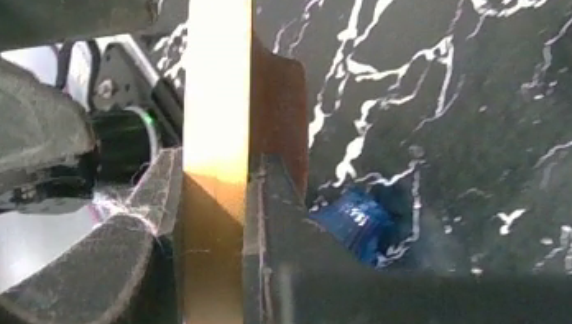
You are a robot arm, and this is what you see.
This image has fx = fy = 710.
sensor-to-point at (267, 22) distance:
46 centimeters
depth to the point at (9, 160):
18 centimeters
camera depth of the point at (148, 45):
57 centimeters
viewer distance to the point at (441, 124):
37 centimeters
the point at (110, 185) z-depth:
53 centimeters
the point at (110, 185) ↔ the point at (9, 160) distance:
36 centimeters
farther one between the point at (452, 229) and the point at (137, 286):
the point at (452, 229)
